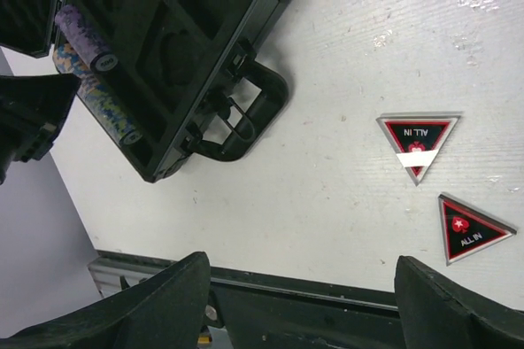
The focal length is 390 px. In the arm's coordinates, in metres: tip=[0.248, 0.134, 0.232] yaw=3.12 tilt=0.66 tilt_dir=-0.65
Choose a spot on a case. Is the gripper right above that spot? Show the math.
Case: pixel (185, 43)
Where the gripper would land: (445, 124)
Offset right in the image ≈ -0.258 m
Offset up in the image ≈ 0.050 m
Image right, in the arm's axes = (cos(yaw), sin(yaw)) = (cos(3.12), sin(3.12)) = (-1.000, 0.022)
Image up, in the arm's axes = (-sin(yaw), cos(yaw)) = (-0.022, -1.000)
Move = offset right · image right + offset up · image up = -0.258 · (-1.000, 0.022) + 0.050 · (-0.022, -1.000) = (0.257, -0.056) m
Target = tip + move = (0.248, 0.134) + (0.257, -0.056) = (0.505, 0.078) m
Distance to move = √(0.257² + (-0.056)²) = 0.263 m
Lined up (within 0.02 m)? 0.263 ≥ 0.02, so no
